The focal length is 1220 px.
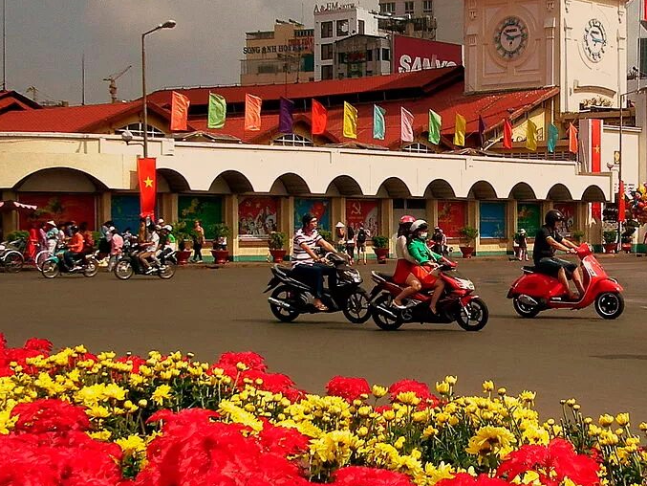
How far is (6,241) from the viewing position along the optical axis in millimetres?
39438

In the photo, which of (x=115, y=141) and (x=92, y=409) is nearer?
(x=92, y=409)

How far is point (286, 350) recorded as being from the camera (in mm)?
13955

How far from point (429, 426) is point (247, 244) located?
41488mm

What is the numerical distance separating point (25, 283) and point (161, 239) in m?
9.31

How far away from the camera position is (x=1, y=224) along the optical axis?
1640 inches

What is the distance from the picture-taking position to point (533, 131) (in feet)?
191

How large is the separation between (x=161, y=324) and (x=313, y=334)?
104 inches

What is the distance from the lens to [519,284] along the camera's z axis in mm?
18729

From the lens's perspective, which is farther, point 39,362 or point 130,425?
point 39,362

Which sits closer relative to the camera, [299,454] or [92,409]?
[299,454]

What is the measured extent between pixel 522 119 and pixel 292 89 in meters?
16.1

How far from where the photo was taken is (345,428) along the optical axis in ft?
20.1

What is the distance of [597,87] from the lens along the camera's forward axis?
66.0 metres

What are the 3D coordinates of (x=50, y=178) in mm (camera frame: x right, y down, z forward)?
(-9233, -2175, 42683)

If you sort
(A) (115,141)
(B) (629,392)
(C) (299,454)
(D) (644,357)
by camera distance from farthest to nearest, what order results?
1. (A) (115,141)
2. (D) (644,357)
3. (B) (629,392)
4. (C) (299,454)

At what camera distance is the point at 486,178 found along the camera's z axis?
5475 cm

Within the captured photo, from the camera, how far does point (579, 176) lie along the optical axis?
192ft

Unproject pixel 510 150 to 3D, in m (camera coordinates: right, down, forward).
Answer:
(8.97, -4.43, 58.29)

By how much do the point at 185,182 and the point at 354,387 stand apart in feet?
126

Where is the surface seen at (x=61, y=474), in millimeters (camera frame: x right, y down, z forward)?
(-779, 693, 3718)

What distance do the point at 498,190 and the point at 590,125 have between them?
6866 millimetres

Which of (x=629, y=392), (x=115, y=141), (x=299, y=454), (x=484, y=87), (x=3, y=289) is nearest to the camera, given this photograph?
(x=299, y=454)
